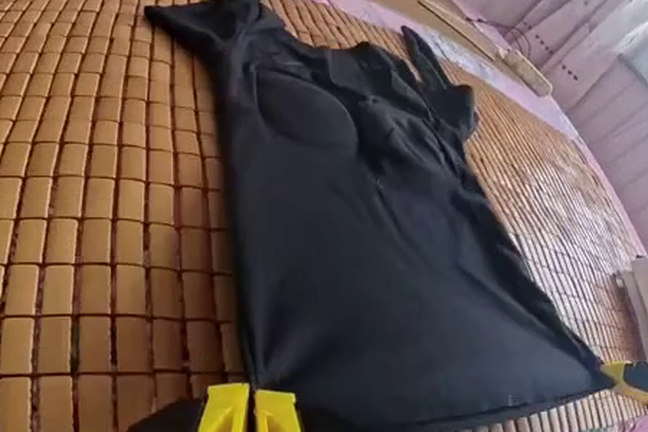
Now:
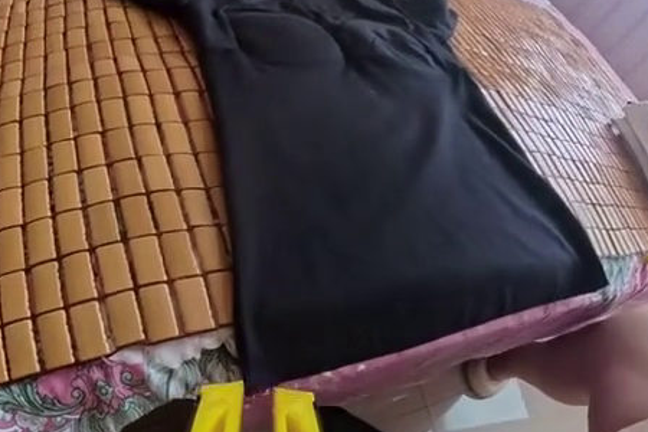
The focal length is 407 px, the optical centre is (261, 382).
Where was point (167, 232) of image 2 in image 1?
[126, 373]
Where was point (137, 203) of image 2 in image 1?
[99, 327]
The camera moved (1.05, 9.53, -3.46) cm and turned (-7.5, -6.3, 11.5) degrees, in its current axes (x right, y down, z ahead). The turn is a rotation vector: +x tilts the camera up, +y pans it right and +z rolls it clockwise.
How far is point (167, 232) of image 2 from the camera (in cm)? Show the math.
Same point in image 1: (126, 373)
Lens distortion: too large to triangulate
Depth by eye ~ 31.4 cm
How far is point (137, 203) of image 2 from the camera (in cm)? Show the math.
Same point in image 1: (99, 327)
Lens distortion: too large to triangulate
Depth by eye ~ 31.4 cm
